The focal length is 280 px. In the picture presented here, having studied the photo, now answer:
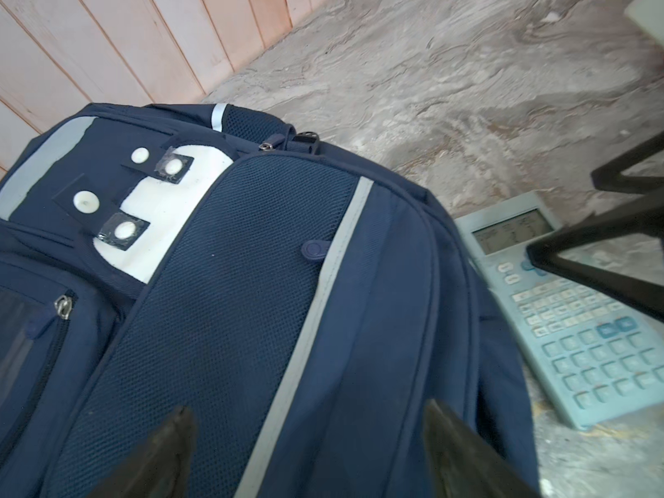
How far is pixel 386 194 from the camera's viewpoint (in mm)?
186

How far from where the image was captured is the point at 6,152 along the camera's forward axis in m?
0.335

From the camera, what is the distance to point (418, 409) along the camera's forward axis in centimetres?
13.1

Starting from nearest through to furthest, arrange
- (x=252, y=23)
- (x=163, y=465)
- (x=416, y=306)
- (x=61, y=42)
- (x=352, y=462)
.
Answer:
(x=163, y=465) < (x=352, y=462) < (x=416, y=306) < (x=61, y=42) < (x=252, y=23)

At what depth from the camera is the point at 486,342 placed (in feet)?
0.616

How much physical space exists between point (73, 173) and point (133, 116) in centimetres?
7.1

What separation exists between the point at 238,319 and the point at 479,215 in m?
0.227

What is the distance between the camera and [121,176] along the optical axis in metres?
0.208

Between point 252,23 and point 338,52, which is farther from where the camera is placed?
point 252,23

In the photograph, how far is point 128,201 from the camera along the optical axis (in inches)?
7.81

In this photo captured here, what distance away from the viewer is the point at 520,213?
261 mm

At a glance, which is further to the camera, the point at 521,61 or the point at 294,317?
the point at 521,61

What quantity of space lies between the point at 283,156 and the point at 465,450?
0.189m

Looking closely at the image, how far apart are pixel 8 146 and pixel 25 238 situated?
0.887 feet

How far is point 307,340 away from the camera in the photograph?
145 millimetres

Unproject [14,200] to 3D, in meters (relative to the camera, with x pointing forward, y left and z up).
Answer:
(0.203, 0.255, 0.037)

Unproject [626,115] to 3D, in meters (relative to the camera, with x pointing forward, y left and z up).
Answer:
(0.309, -0.292, 0.125)
